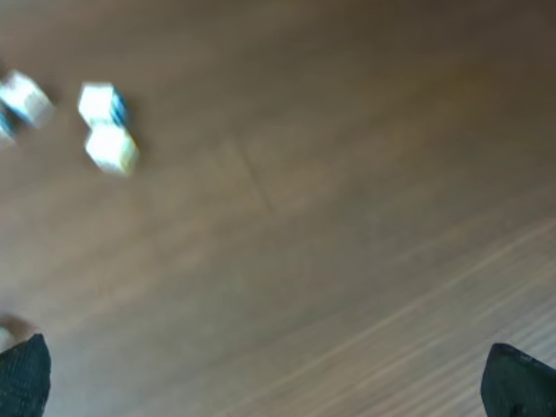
**Question:** Operator question: is the plain cube seen at 101,105 on the right of the gripper?
a: Yes
b: No
**Answer:** b: No

**Question:** Along the gripper's pointing direction, would the plain cube seen at 101,105 lie beyond a 70 centimetres advance?
a: Yes
b: No
**Answer:** b: No

